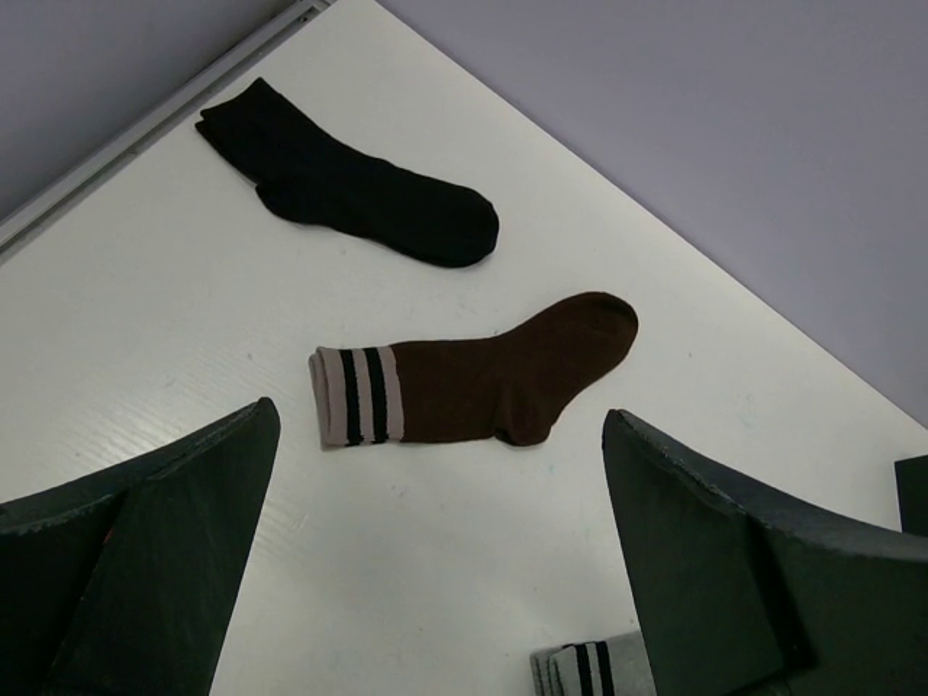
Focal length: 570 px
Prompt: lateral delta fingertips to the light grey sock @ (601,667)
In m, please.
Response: About 0.107 m to the right, I think.

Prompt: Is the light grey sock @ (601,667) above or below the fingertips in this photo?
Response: In the photo, the light grey sock @ (601,667) is below the fingertips.

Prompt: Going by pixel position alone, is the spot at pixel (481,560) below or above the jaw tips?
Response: The spot at pixel (481,560) appears below the jaw tips in the 2D image.

